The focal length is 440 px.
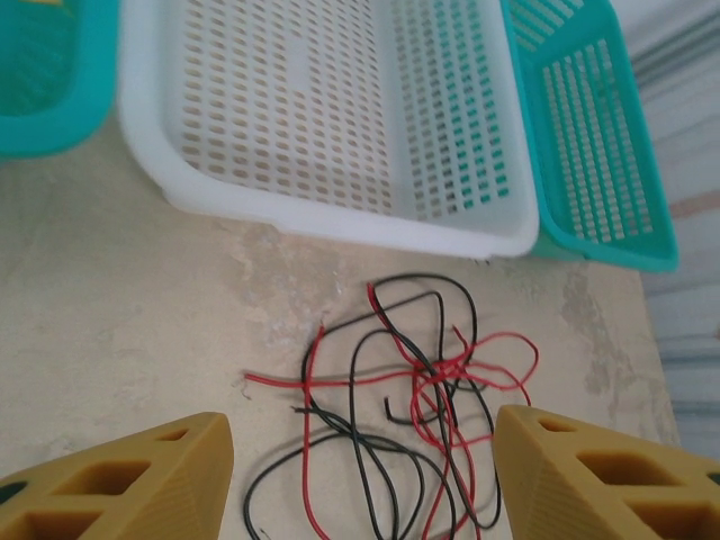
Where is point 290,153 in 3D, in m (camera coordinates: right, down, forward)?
(-0.047, -0.083, 0.319)

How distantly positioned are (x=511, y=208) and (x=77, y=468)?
0.295 meters

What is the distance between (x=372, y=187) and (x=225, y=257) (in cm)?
13.9

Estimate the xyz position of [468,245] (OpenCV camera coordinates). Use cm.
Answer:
(6.6, -1.2, 25.6)

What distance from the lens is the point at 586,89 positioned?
1.779 feet

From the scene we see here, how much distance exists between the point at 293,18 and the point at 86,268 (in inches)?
9.99

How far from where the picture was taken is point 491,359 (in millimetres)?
405

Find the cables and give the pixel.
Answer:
(433, 377)

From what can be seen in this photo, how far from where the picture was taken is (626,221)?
1.608 ft

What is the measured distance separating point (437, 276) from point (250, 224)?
173 millimetres

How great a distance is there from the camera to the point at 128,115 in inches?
6.18

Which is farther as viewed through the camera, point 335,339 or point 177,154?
point 335,339

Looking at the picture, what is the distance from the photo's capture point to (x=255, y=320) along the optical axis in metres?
0.280

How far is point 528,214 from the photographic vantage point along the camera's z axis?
0.302m

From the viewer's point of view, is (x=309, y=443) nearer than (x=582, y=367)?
Yes

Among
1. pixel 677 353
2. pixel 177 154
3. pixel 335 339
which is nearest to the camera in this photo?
pixel 177 154

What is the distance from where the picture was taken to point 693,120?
2.183 feet

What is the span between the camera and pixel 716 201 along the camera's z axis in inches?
25.07
